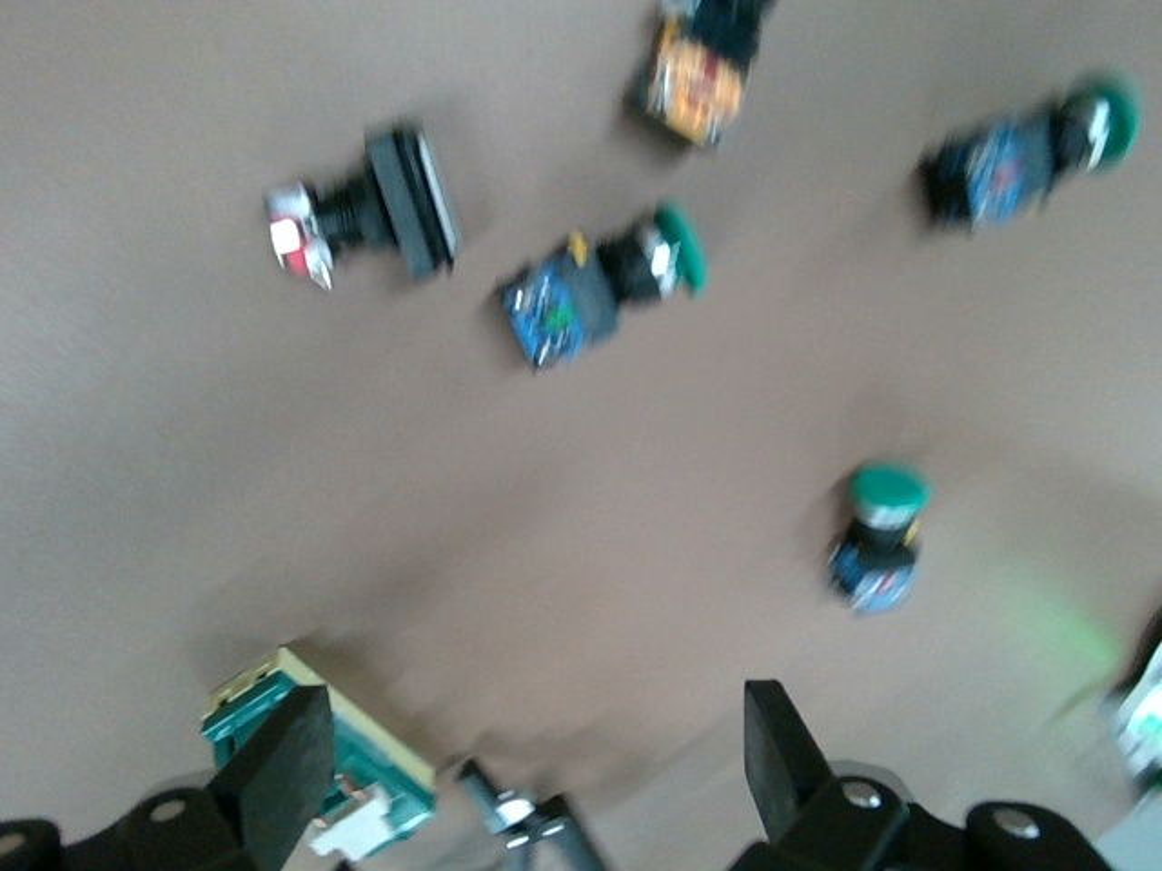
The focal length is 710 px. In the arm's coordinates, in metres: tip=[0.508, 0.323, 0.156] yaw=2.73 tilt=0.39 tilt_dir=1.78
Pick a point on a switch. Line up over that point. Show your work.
Switch: pixel (360, 822)
Spot straight below the gripper: (469, 425)
Error right in the image ≈ -0.071 m
Error up in the image ≈ -0.183 m
Image right, in the arm's axes = (cos(yaw), sin(yaw)) = (cos(2.73), sin(2.73)) = (-0.916, 0.400)
Image up, in the arm's axes = (-sin(yaw), cos(yaw)) = (-0.400, -0.916)
Move = error right × image right + error up × image up = -0.071 × (-0.916, 0.400) + (-0.183) × (-0.400, -0.916) = (0.138, 0.139) m
Goal = tip + move = (0.508, 0.323) + (0.138, 0.139) = (0.646, 0.462) m
Length of the move = √(0.138² + 0.139²) = 0.196 m
Lined up already (within 0.02 m)? 0.196 ≥ 0.02, so no
